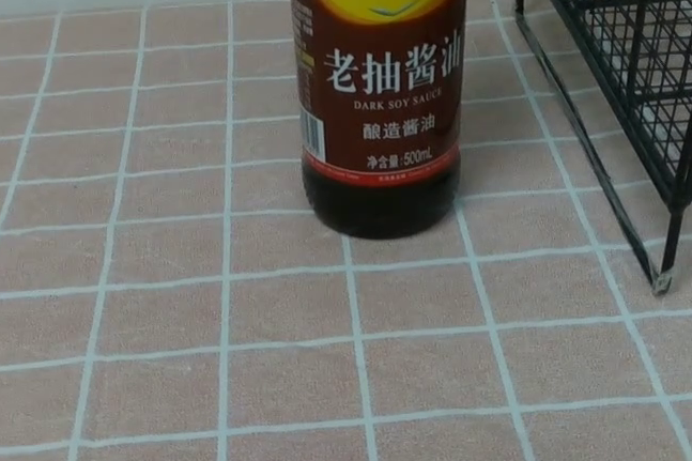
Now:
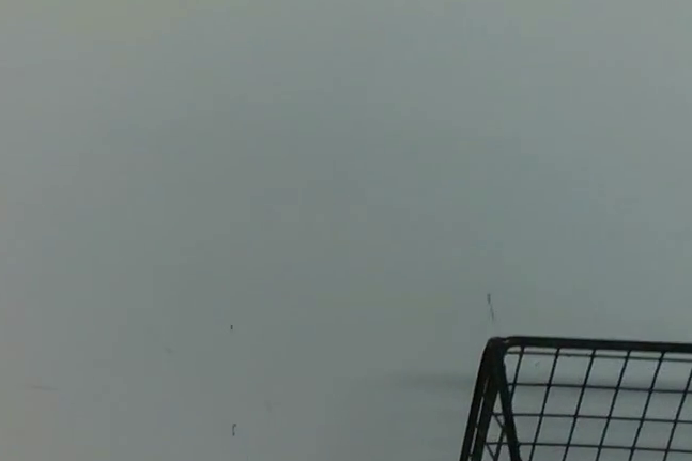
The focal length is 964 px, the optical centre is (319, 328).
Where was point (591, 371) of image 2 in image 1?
out of view
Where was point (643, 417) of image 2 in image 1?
out of view
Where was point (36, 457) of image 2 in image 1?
out of view
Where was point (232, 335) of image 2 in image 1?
out of view
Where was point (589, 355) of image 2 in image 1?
out of view
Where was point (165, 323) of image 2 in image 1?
out of view
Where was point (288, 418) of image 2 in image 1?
out of view
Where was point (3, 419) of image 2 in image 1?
out of view
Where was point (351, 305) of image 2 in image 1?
out of view
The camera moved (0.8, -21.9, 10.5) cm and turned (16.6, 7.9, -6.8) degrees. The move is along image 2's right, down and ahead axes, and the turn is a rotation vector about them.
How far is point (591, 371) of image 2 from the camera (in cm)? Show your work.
Match in image 1: out of view, so can't triangulate
Depth ≈ 40.2 cm
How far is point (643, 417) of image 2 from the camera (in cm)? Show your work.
Match in image 1: out of view, so can't triangulate
Depth ≈ 41.3 cm
